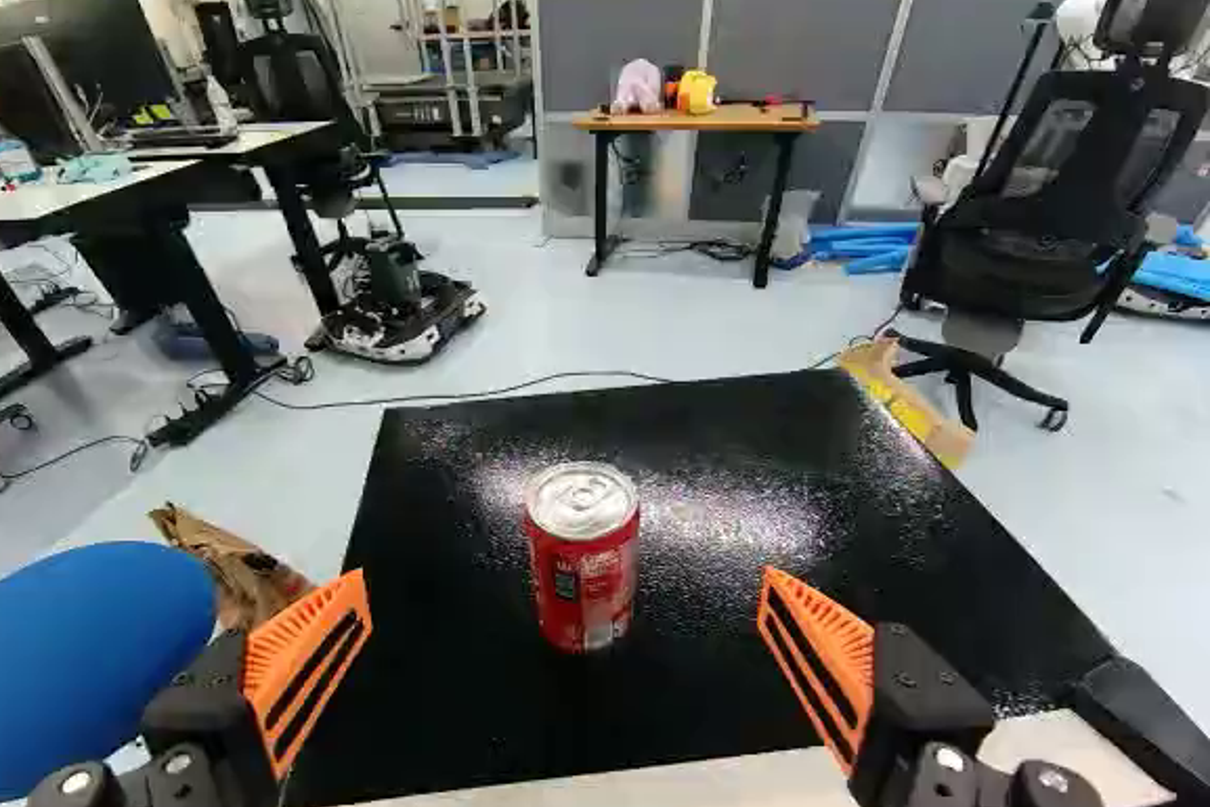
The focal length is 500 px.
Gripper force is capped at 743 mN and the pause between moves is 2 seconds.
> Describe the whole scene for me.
A red drink can stands on a shiny black surface in front of a gripper. Behind it is a cluttered room with a pale floor, several desks, black office chairs and cables on the floor. A small wooden-topped table with a few colourful items stands against a grey partition.
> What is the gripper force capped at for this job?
The gripper force is capped at 743 mN.
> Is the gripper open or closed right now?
It is open.
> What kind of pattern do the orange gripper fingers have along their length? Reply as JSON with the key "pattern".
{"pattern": "slots and ridges"}
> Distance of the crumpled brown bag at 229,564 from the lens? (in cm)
~99.8 centimetres
